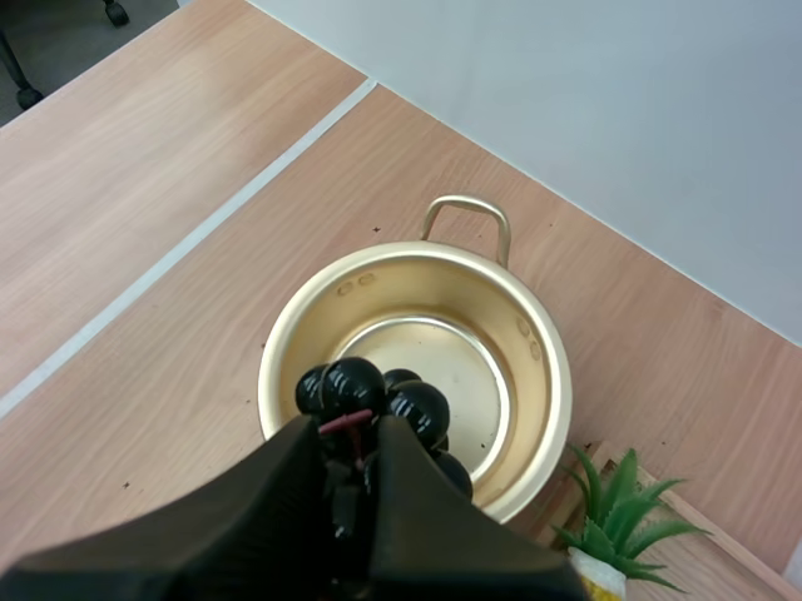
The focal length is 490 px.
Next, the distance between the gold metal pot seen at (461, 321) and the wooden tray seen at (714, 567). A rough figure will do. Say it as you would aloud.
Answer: twenty centimetres
